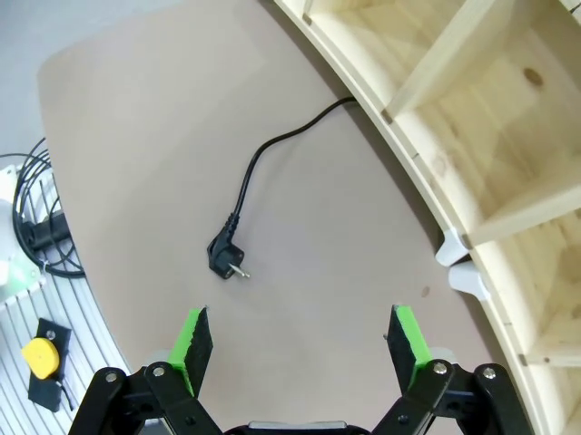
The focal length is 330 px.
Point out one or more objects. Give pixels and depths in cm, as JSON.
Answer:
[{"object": "plug", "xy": [227, 257], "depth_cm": 33.2}]

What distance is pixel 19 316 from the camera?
403 mm

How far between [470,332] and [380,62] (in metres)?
0.396

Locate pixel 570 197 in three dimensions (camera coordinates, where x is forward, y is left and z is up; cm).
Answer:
(21.2, -24.5, 2.5)

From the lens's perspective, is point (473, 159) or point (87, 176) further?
point (473, 159)

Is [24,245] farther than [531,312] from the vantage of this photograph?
Yes

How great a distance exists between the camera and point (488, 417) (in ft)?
0.234

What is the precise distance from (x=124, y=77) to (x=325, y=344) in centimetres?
45.3

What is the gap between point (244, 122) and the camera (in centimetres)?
41.4

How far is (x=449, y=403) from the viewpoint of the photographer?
86 mm

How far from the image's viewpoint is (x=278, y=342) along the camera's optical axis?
349mm

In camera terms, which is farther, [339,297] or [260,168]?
[260,168]

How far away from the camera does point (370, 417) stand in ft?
1.125

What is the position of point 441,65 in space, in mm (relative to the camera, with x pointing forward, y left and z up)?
(279, -151, 161)

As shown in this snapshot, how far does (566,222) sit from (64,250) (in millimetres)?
788

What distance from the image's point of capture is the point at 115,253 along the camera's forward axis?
0.339 m

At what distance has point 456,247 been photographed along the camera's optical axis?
37.7 centimetres

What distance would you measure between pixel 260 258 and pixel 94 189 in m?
0.222
